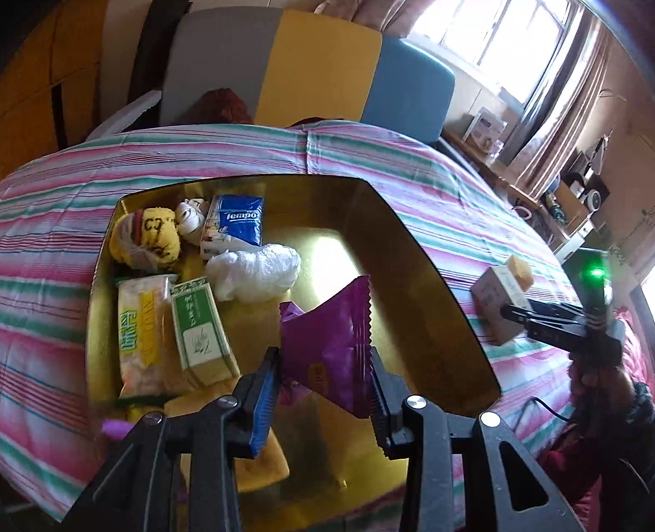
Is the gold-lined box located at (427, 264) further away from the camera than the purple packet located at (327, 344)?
Yes
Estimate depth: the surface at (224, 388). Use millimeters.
136mm
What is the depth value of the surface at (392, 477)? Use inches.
5.6in
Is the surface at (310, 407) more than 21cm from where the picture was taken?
No
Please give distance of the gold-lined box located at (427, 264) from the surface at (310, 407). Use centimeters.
16.2cm
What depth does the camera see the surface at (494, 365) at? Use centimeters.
24.4cm
